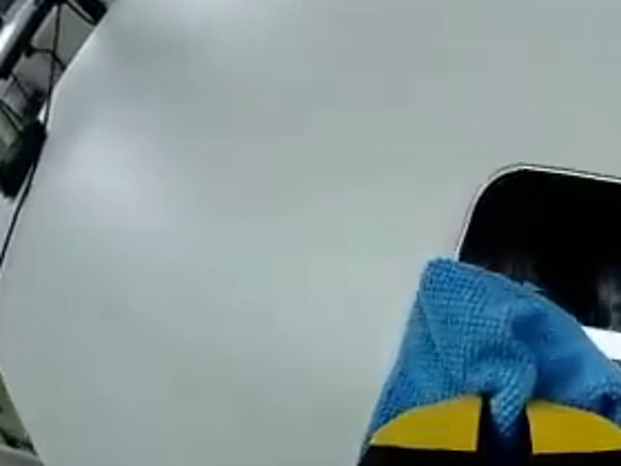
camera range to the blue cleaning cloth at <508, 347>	4.0 inches
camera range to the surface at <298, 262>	7.8 inches
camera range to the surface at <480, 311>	4.3 inches
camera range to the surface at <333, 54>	9.7 inches
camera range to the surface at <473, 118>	7.0 inches
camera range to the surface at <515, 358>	3.9 inches
